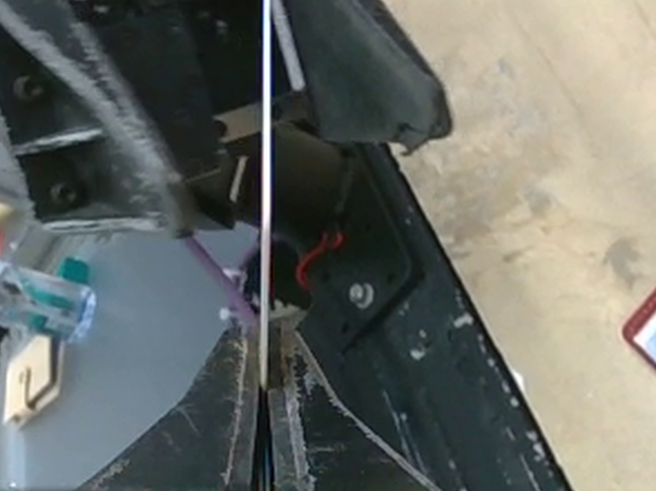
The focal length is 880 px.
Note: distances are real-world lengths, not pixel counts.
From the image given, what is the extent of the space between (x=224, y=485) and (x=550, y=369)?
1.024ft

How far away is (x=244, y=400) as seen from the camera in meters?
0.107

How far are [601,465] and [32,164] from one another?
0.239 m

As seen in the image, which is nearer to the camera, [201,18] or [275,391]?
[275,391]

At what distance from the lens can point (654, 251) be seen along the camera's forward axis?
0.351 m

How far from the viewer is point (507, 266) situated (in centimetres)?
41.1

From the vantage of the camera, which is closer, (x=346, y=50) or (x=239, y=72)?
(x=346, y=50)

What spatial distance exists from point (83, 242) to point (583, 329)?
606 millimetres

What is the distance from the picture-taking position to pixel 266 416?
0.108 metres

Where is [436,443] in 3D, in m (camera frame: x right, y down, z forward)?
(0.049, 0.091, 0.410)

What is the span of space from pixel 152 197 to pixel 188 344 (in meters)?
0.455

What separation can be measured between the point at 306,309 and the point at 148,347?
0.211m

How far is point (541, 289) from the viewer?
1.285ft

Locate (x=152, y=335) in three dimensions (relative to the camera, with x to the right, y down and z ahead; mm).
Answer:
(-137, 70, 679)

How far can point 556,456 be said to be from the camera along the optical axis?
35.9 centimetres

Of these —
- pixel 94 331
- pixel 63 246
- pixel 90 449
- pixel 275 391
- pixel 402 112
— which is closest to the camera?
pixel 275 391

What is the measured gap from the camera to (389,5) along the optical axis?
22.01 inches

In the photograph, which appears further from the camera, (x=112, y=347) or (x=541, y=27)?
(x=112, y=347)

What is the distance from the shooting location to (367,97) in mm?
224

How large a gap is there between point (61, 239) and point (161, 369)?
1.065ft

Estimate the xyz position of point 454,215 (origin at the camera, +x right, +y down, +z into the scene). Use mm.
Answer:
(63, -15, 452)

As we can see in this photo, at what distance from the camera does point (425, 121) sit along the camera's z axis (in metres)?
0.204

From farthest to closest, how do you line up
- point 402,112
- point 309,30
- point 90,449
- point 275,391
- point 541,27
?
point 90,449, point 541,27, point 309,30, point 402,112, point 275,391
